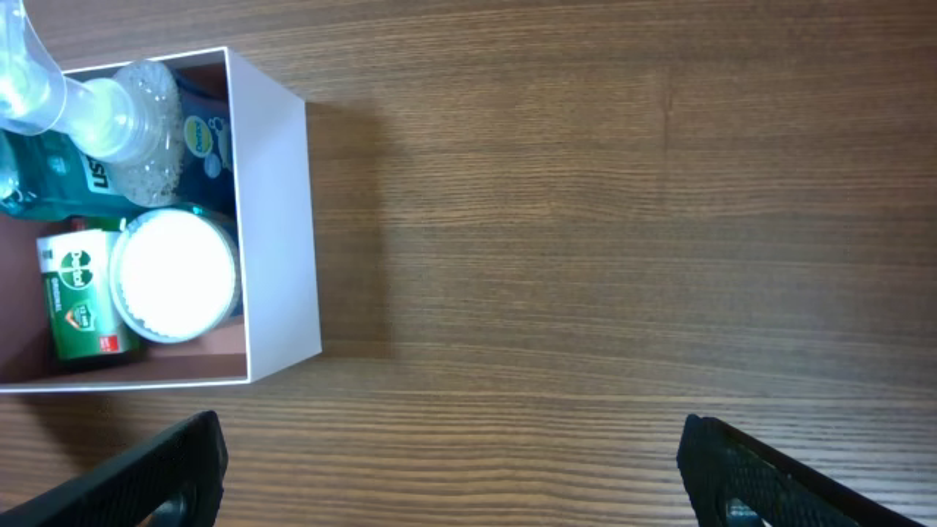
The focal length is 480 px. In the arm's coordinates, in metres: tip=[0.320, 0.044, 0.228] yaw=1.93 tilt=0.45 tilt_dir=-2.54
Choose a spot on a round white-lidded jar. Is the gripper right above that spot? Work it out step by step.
Round white-lidded jar: pixel (173, 256)
Where the gripper would land: (505, 312)
Error right in the image ~ -0.195 m
Error up in the image ~ 0.038 m
Image right, in the arm's axes = (cos(yaw), sin(yaw)) = (cos(1.93), sin(1.93)) = (-0.352, 0.936)
Image up, in the arm's axes = (-sin(yaw), cos(yaw)) = (-0.936, -0.352)
Move = error right * image right + error up * image up = -0.195 * (-0.352, 0.936) + 0.038 * (-0.936, -0.352) = (0.033, -0.196) m
Target = tip + move = (0.320, 0.044) + (0.033, -0.196) = (0.353, -0.152) m
Length of the move = sqrt(0.033**2 + (-0.196)**2) = 0.199 m
Lined up (within 0.02 m)? 0.199 >= 0.02, so no
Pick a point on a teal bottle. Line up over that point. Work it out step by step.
Teal bottle: pixel (56, 188)
Where the gripper would land: (505, 312)
Error right in the image ~ -0.238 m
Error up in the image ~ 0.075 m
Image right, in the arm's axes = (cos(yaw), sin(yaw)) = (cos(1.93), sin(1.93)) = (-0.352, 0.936)
Image up, in the arm's axes = (-sin(yaw), cos(yaw)) = (-0.936, -0.352)
Move = error right * image right + error up * image up = -0.238 * (-0.352, 0.936) + 0.075 * (-0.936, -0.352) = (0.014, -0.249) m
Target = tip + move = (0.320, 0.044) + (0.014, -0.249) = (0.334, -0.205) m
Length of the move = sqrt(0.014**2 + (-0.249)**2) = 0.249 m
Already lined up (within 0.02 m)? 0.249 >= 0.02, so no
